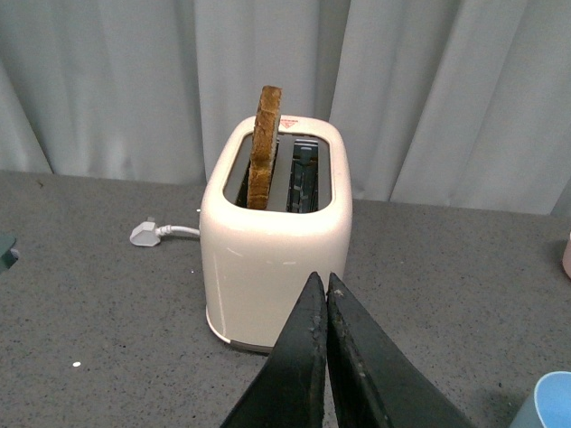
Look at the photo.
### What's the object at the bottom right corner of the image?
It's a light blue cup, partly cut off by the frame.

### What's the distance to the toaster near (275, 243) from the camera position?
26.9 centimetres

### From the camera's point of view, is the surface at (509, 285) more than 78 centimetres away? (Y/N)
N

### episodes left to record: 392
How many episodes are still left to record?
There are 392 episodes left to record.

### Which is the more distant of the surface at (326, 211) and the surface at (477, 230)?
the surface at (477, 230)

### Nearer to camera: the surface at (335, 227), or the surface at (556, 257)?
the surface at (335, 227)

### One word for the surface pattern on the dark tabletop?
Speckled

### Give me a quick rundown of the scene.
A cream toaster with a slice of bread sticking out of one slot sits on a dark grey table, with a white plug lying beside it. Grey curtains hang behind, and a light blue item and a pinkish item are partly visible at the right edge. Dark gripper fingers reach in from the bottom.

